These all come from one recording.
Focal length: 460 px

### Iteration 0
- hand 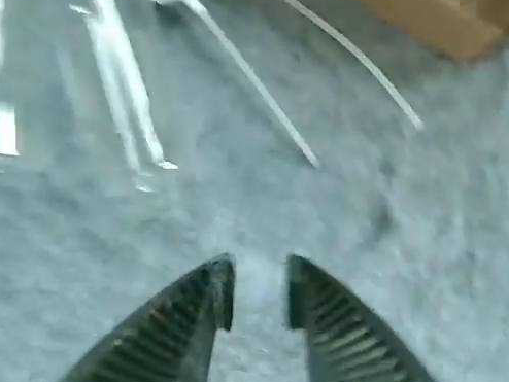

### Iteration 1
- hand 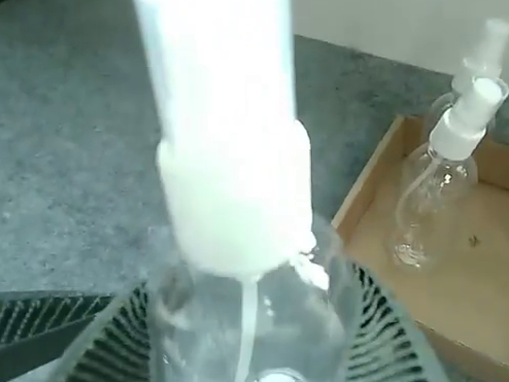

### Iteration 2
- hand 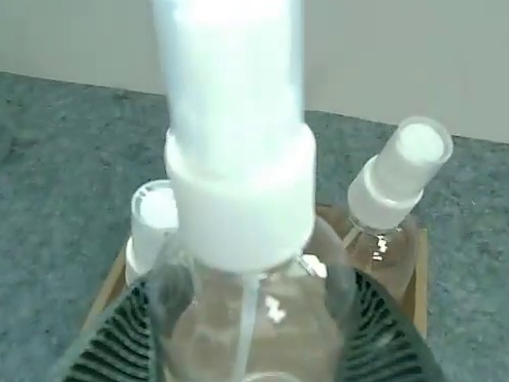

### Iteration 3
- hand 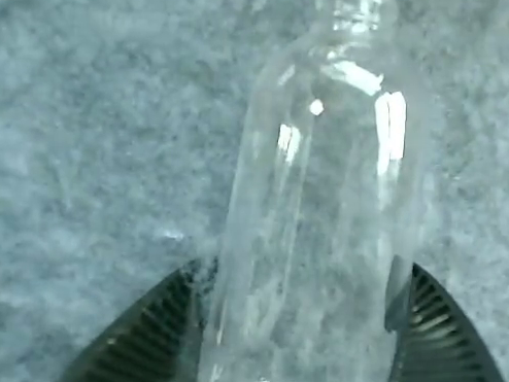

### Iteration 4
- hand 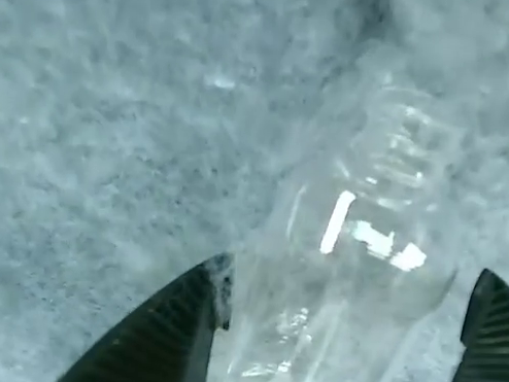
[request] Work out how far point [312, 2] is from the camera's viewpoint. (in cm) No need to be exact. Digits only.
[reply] 10
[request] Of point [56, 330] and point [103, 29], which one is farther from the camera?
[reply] point [56, 330]
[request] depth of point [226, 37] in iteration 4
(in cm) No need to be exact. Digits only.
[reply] 10
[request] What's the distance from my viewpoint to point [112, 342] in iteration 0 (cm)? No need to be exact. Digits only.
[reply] 9
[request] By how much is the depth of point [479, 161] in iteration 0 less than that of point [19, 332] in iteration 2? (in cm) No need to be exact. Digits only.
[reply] 6
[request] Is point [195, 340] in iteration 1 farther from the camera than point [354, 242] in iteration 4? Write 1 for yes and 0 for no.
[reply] 0
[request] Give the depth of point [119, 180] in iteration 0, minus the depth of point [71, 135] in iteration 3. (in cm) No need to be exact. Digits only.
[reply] 9
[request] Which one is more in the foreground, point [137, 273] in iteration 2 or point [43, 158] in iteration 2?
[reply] point [137, 273] in iteration 2
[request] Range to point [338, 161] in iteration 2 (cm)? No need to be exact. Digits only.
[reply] 32
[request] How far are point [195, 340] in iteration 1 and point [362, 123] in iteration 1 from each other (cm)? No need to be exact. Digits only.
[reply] 34
